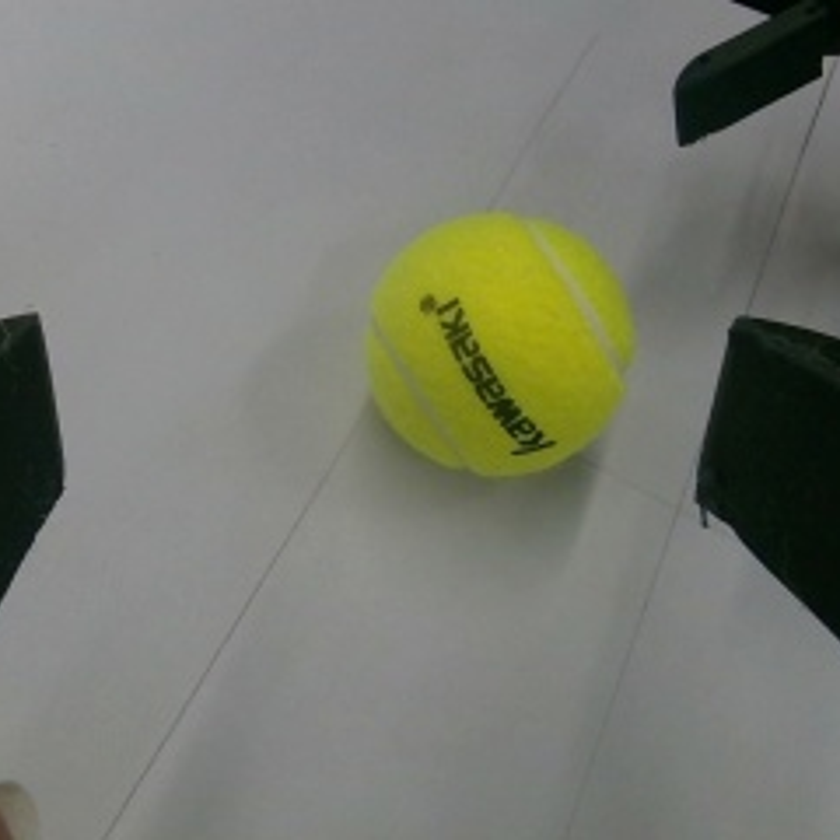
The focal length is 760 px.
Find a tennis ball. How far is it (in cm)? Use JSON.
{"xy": [498, 341], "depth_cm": 16.6}
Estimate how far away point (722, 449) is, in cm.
9.3
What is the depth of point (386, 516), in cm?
20.8
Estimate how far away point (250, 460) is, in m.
0.211
